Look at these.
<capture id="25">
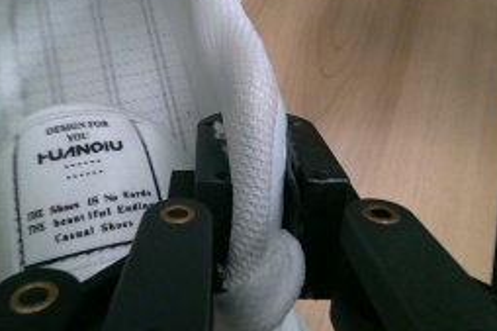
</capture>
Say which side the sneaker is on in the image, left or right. left
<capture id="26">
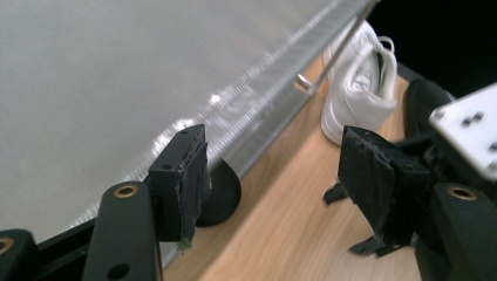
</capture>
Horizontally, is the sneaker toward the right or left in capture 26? right
